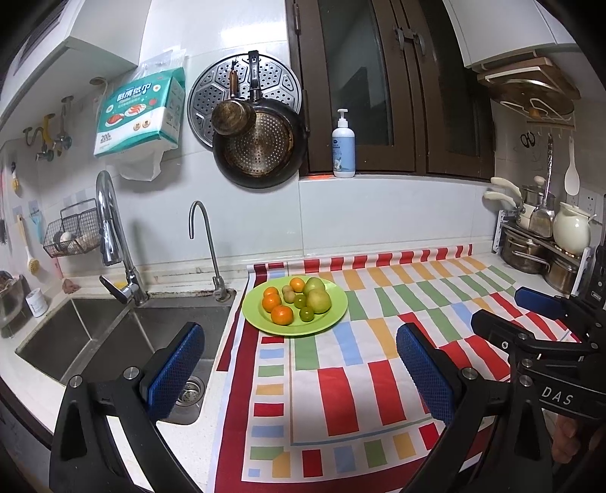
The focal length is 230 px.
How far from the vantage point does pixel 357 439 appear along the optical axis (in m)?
0.21

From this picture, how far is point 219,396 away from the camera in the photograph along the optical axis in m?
0.28

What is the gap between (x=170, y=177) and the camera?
532 millimetres

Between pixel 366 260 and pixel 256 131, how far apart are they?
0.44 meters

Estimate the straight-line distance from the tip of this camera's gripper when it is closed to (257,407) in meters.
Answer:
0.23

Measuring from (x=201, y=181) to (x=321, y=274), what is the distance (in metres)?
0.40

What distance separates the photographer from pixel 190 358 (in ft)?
0.30

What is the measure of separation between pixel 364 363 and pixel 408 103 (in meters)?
0.71

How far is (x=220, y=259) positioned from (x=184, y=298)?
0.15m

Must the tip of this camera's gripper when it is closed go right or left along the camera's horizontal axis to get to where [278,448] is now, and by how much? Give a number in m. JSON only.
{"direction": "left", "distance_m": 0.026}

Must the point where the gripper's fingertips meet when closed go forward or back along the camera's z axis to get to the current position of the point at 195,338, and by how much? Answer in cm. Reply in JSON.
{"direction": "back", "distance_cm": 3.1}

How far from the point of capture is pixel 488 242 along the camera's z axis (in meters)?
0.65

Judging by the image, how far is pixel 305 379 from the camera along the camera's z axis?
0.31m

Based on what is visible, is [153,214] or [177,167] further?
[153,214]

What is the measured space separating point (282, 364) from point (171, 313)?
352mm

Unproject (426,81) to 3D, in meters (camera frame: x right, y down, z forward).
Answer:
(0.405, -0.564, 0.503)

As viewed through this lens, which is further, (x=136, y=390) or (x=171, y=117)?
(x=171, y=117)

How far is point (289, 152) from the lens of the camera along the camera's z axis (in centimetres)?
49.5

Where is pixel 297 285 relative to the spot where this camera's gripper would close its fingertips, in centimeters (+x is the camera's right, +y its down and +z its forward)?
(-0.7, 2.7, 39.6)

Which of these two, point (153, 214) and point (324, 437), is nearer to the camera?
point (324, 437)

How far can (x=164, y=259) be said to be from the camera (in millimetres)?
624

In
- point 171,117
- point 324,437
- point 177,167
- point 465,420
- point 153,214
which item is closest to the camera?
point 465,420

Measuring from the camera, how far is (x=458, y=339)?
1.107ft

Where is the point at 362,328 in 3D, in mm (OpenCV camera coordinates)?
(115, 131, 410)

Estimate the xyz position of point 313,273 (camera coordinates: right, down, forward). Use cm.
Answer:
(3.6, 4.3, 63.4)

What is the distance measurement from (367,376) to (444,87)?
2.860ft

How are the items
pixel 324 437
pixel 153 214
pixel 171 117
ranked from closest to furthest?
1. pixel 324 437
2. pixel 171 117
3. pixel 153 214
